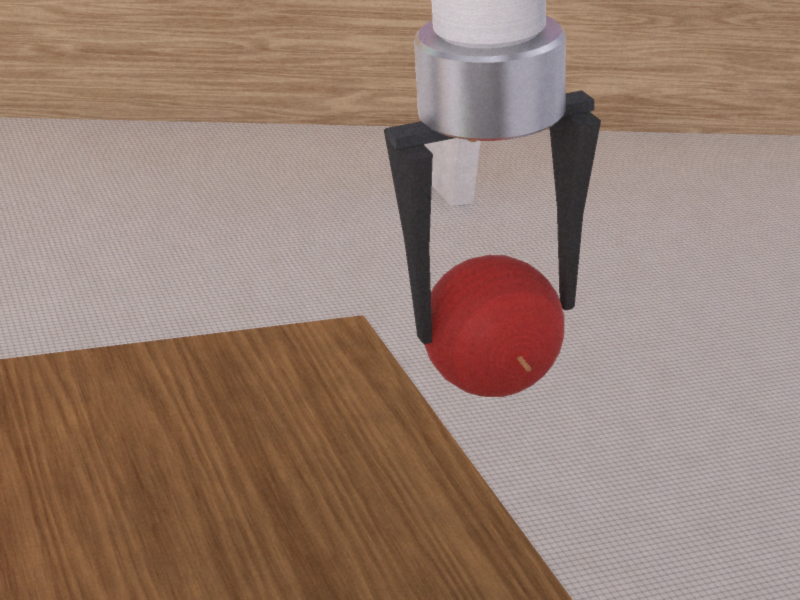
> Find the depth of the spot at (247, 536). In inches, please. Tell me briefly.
About 39.0 inches.
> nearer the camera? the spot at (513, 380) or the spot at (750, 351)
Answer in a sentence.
It looks like the spot at (513, 380) is nearer.
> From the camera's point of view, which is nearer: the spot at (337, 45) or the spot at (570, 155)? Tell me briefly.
Going with the spot at (570, 155).
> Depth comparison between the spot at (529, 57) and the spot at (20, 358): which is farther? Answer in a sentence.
The spot at (20, 358) is farther.
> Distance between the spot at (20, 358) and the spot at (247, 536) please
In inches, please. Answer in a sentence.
I'd say 12.1 inches.
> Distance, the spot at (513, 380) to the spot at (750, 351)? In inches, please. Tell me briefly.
Approximately 89.1 inches.
